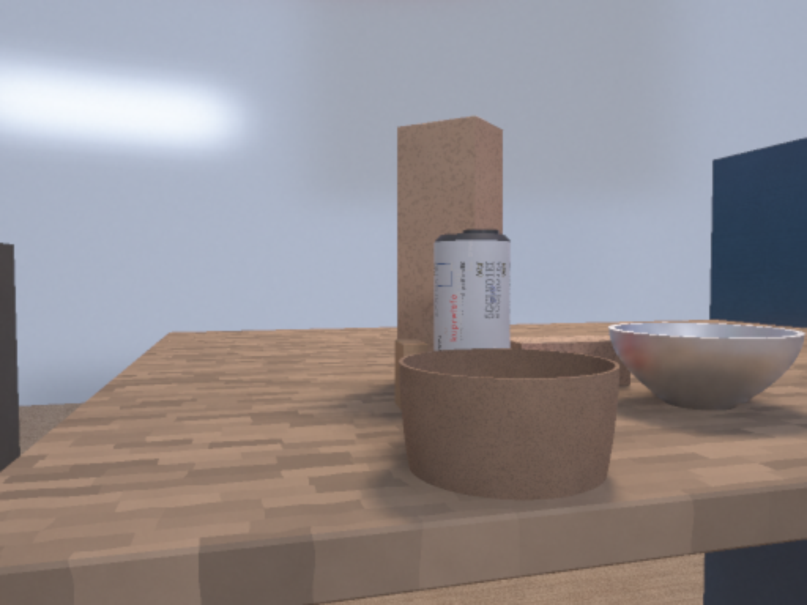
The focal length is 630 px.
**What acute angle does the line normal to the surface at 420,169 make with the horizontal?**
0°

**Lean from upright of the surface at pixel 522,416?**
4°

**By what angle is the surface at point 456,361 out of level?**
88°

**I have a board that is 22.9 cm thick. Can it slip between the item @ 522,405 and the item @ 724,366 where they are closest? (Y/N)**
N

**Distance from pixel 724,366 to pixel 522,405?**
23.7 cm

